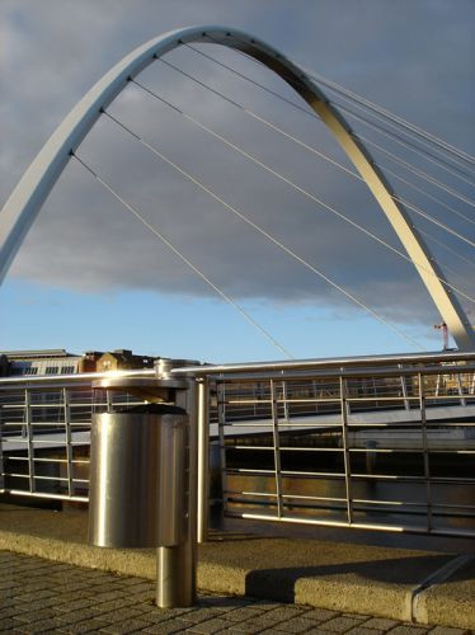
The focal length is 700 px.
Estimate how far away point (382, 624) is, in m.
3.136
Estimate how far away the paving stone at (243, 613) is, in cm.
335.0
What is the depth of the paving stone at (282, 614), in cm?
334.8
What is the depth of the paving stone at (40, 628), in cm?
318.4
